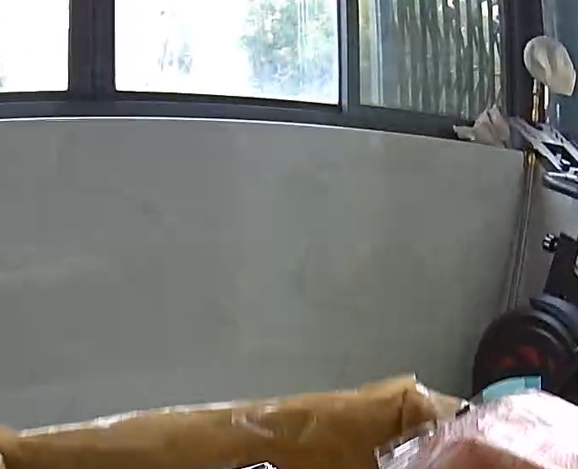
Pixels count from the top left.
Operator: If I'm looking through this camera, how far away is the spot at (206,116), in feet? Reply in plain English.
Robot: About 5.3 ft from the camera.
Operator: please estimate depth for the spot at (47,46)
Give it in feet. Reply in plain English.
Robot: Its depth is about 4.8 ft.
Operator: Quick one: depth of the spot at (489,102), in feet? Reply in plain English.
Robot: The camera is 7.2 ft from the spot at (489,102).
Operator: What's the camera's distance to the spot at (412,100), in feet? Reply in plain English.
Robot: The spot at (412,100) sits about 6.6 ft away.
